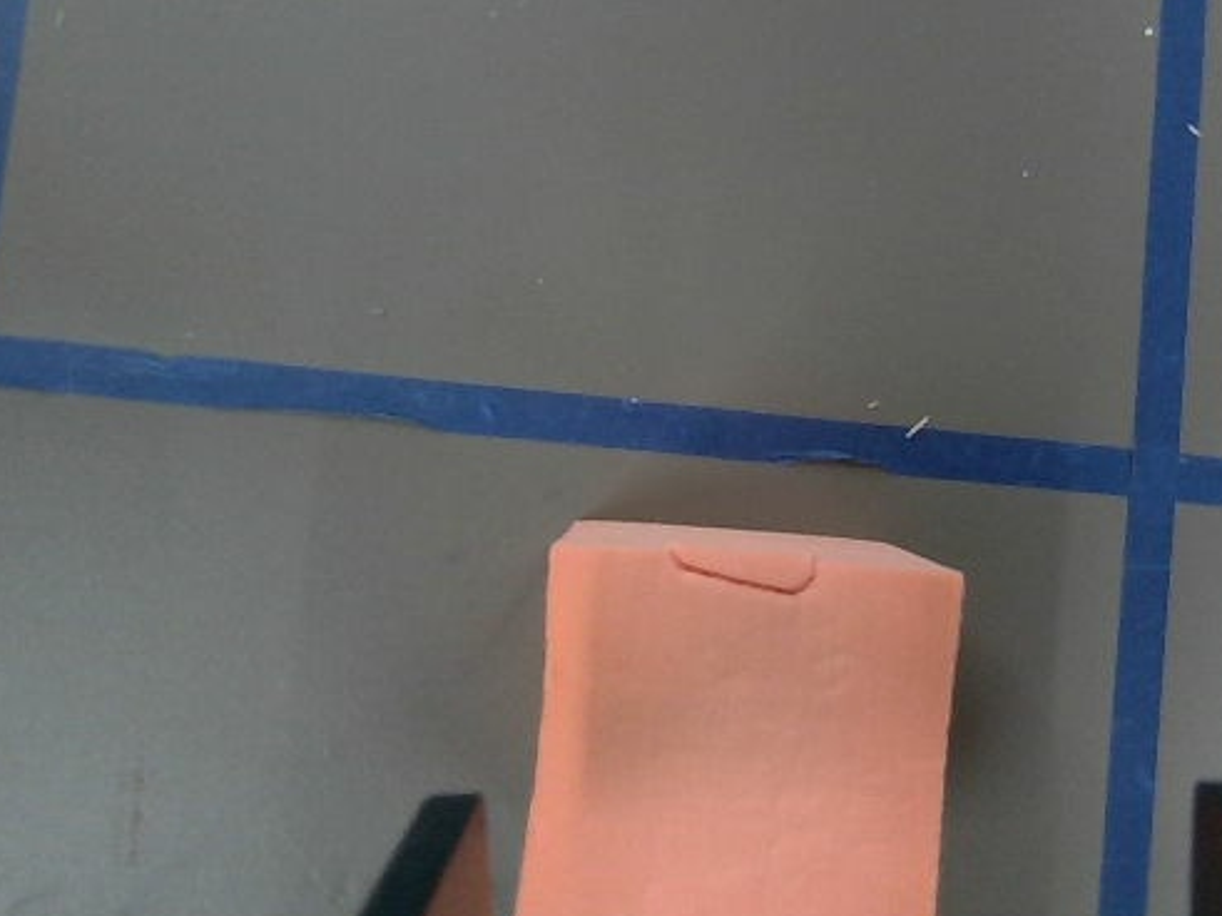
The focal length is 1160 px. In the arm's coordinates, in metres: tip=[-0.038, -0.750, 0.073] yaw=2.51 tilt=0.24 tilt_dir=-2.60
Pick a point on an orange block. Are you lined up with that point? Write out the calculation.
Orange block: pixel (750, 683)
Spot straight below the gripper: (825, 804)
Error right in the picture ≈ -0.011 m
Error up in the picture ≈ 0.017 m
Picture right, in the arm's axes = (cos(yaw), sin(yaw)) = (cos(2.51), sin(2.51)) = (-0.807, 0.590)
Picture up, in the arm's axes = (-sin(yaw), cos(yaw)) = (-0.590, -0.807)
Move = error right × picture right + error up × picture up = -0.011 × (-0.807, 0.590) + 0.017 × (-0.590, -0.807) = (-0.001, -0.020) m
Goal = tip + move = (-0.038, -0.750) + (-0.001, -0.020) = (-0.039, -0.770) m
Length of the move = √((-0.001)² + (-0.020)²) = 0.02002 m
Lined up (within 0.02 m)? 0.02002 ≥ 0.02, so no
